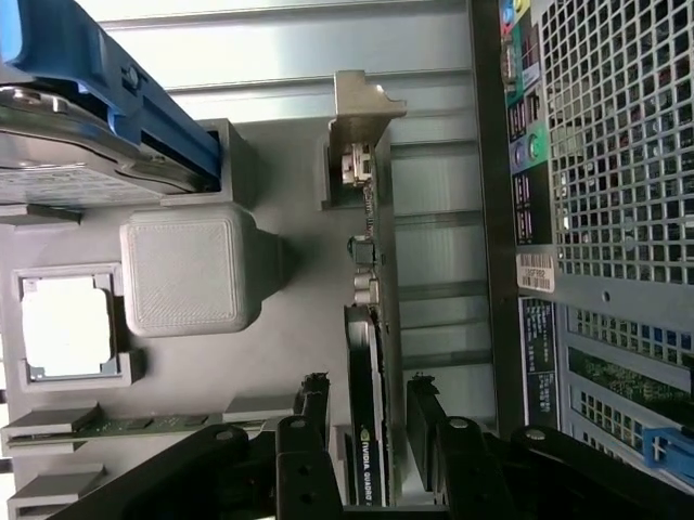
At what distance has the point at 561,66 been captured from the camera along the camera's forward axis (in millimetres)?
167

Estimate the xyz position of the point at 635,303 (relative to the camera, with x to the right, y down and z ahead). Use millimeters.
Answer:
(94, 13, 137)

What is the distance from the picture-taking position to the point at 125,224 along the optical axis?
3.68 inches

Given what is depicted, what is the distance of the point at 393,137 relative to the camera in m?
0.233

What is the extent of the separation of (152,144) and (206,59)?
0.425ft

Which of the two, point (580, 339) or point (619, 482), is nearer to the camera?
point (619, 482)

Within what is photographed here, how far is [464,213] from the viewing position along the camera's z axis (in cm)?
23.4

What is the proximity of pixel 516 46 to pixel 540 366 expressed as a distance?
16.1cm

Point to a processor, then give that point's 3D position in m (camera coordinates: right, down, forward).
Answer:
[65,326], at (-0.142, 0.031, 0.214)

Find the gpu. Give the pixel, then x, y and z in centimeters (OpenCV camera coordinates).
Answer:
(369,337), at (0.9, 2.7, 15.9)

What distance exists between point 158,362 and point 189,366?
0.054 ft

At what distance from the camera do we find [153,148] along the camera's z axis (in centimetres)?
13.2

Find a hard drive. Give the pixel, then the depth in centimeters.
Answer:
(65, 163), 12.6 centimeters

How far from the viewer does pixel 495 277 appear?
22.6cm

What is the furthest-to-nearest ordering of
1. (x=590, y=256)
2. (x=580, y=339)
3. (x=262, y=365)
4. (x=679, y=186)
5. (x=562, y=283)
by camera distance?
(x=262, y=365)
(x=580, y=339)
(x=562, y=283)
(x=590, y=256)
(x=679, y=186)

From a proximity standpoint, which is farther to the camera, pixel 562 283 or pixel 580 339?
pixel 580 339

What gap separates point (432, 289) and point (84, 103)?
184mm

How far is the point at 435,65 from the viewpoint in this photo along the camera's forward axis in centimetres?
23.2

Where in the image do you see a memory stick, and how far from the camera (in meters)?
[131, 426], 0.214 meters

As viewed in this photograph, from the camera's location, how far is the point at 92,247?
22.7 cm

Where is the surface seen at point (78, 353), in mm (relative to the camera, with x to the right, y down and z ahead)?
(-136, 45, 215)
